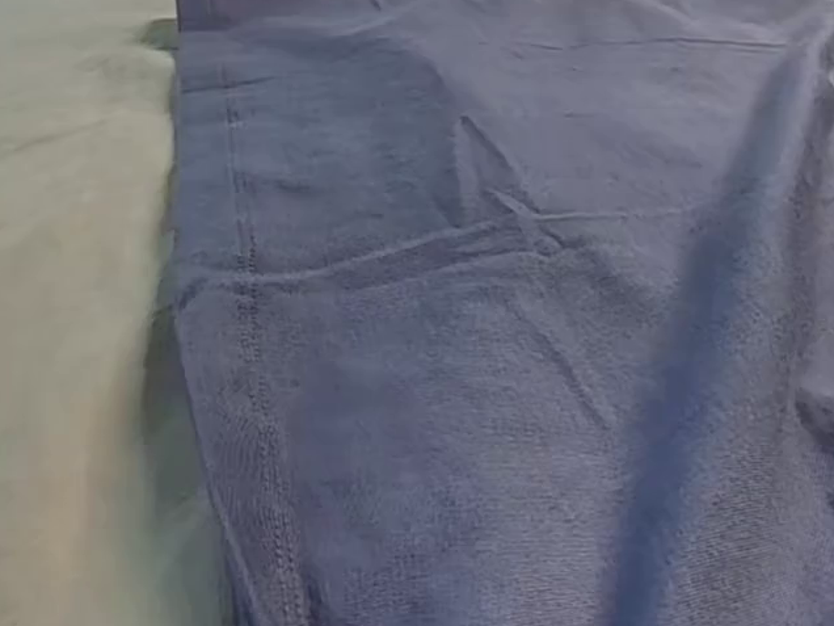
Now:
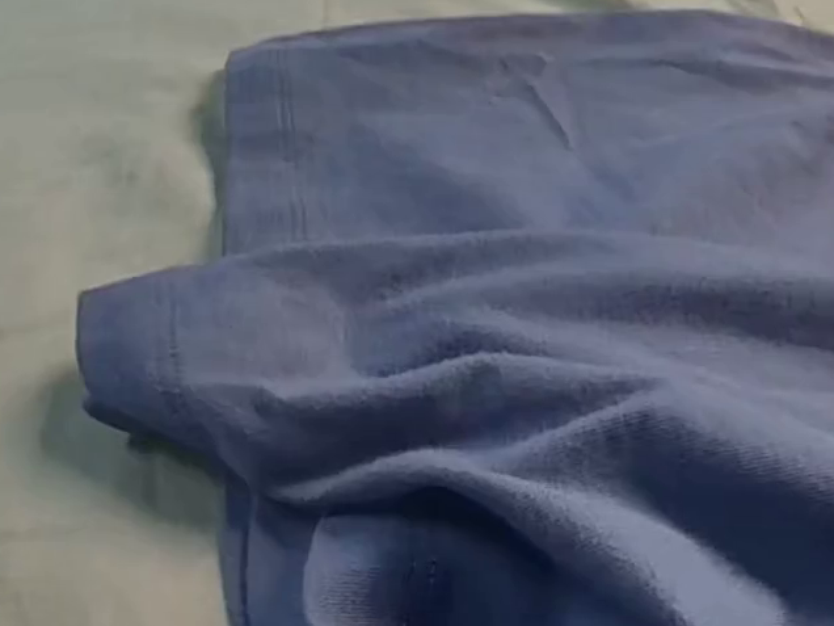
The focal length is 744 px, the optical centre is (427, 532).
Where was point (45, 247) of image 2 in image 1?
[70, 105]
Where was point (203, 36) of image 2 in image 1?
[149, 7]
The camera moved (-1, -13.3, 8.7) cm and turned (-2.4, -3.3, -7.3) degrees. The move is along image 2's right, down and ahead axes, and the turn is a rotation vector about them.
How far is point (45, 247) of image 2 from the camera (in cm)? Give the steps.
In image 1: (70, 105)
Lens distortion: too large to triangulate
Estimated depth ≈ 17.2 cm
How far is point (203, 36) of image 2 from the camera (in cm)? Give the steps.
In image 1: (149, 7)
Lens distortion: too large to triangulate
Estimated depth ≈ 24.5 cm
